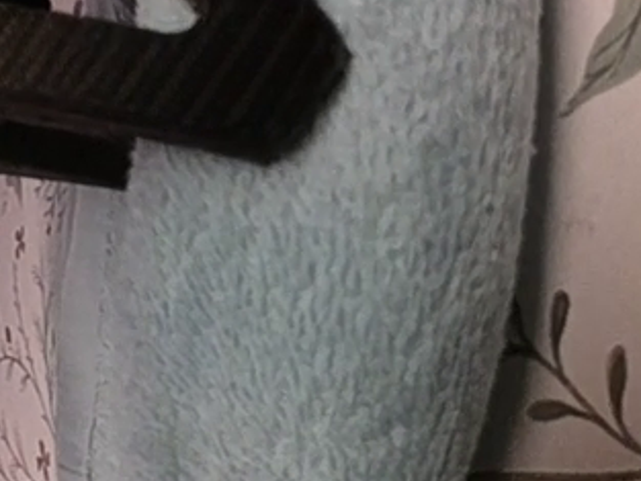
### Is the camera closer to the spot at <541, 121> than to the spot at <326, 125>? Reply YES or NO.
NO.

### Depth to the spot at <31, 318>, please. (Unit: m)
The spot at <31, 318> sits about 0.237 meters away.

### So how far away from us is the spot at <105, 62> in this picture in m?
0.064 meters, roughly.

